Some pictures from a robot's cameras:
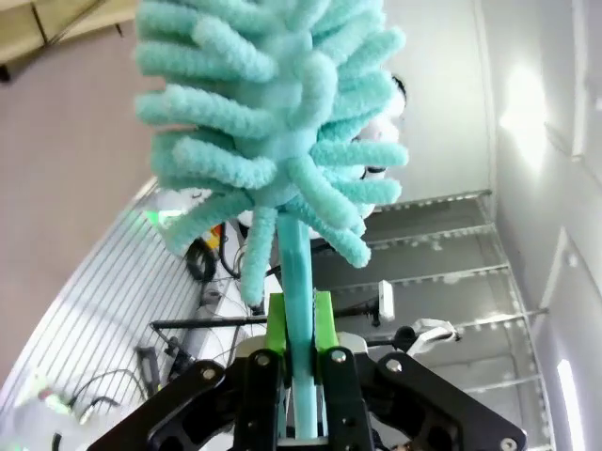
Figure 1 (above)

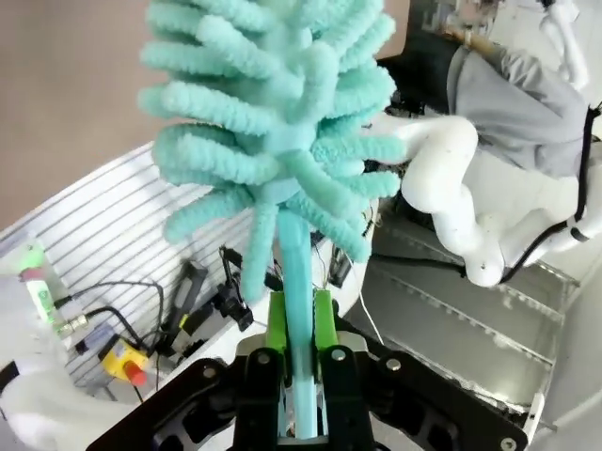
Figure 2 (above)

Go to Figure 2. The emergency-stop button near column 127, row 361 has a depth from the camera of 59 cm.
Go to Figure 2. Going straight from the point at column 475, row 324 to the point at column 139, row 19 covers 324 cm.
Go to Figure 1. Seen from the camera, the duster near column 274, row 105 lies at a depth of 9 cm.
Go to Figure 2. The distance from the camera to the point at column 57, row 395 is 27 cm.
